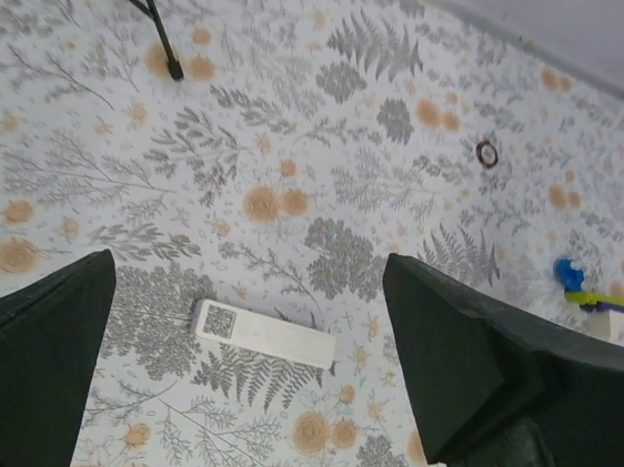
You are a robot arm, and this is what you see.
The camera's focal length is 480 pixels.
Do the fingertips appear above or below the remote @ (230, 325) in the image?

above

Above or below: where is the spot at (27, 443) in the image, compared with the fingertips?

below

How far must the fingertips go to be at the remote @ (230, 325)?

313 mm

